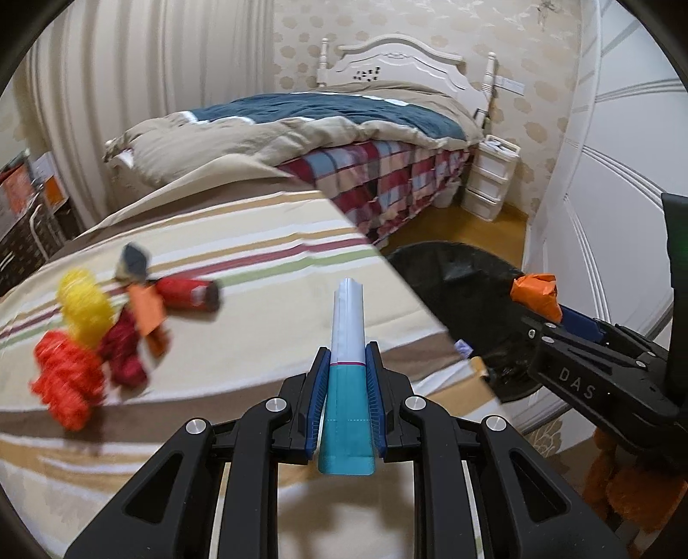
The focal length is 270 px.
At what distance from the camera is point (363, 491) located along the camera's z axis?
0.336 feet

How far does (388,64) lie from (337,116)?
5.941ft

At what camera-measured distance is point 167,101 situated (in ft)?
3.911

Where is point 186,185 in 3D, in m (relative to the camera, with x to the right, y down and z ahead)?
(-0.206, -0.125, 0.286)

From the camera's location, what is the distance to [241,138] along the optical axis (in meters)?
0.391

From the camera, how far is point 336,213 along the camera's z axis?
0.968 ft

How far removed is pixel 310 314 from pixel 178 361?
10.1cm

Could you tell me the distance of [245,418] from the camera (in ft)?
0.219

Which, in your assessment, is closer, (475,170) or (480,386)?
(480,386)

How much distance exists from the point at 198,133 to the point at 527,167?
2.083 metres

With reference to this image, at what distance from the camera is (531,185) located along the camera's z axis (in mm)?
1571

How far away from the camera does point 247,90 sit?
1.743m

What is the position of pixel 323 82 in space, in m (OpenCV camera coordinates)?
(-0.195, -1.909, 2.035)

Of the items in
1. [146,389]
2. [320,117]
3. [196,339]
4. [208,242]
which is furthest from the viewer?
[320,117]

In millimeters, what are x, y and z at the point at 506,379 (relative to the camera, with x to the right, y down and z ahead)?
(244, 148, 323)

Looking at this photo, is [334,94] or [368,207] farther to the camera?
[334,94]

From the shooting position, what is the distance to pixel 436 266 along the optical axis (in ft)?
1.303

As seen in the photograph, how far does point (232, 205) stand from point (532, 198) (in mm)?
2156

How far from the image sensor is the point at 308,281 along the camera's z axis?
0.690 ft

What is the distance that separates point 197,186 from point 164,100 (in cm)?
174.6

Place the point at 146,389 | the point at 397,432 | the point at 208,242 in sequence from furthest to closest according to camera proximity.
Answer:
the point at 208,242 → the point at 146,389 → the point at 397,432

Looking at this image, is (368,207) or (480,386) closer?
(480,386)

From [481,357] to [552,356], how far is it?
34.8 centimetres
